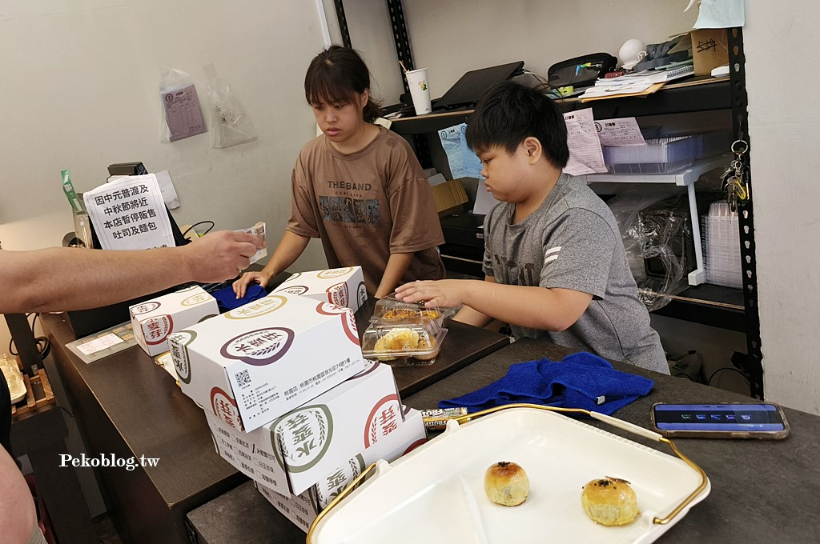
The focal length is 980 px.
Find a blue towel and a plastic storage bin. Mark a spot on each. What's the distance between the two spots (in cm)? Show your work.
Blue towel: pixel (560, 386), depth ≈ 128.1 cm
Plastic storage bin: pixel (666, 152), depth ≈ 196.5 cm
Gap in the image plane ≈ 50.3 cm
Depth gap = 196.5 − 128.1 = 68.4 cm
Straight-line distance = √(gap in the image plane² + depth gap²) = √(50.3² + 68.4²) = 84.9 cm
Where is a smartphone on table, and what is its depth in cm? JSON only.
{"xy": [721, 421], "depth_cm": 115.6}
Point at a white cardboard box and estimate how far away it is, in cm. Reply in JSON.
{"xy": [321, 434], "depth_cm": 108.4}
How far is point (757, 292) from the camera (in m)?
1.871
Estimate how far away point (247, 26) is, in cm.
280.9
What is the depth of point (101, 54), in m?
2.530
